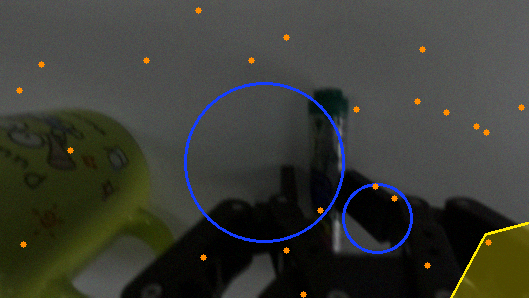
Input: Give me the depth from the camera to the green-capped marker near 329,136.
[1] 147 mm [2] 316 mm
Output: [1]
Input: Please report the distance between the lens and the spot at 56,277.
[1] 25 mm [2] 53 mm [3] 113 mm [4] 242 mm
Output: [3]
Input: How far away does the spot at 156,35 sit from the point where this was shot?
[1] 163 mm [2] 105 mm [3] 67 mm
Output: [1]
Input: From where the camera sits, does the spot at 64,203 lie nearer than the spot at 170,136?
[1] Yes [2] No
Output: [1]
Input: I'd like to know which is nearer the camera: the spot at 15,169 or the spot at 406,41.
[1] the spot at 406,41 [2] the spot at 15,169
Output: [2]
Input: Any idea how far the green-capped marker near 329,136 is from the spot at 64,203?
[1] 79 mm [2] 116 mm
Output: [2]
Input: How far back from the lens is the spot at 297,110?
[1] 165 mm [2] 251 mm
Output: [1]
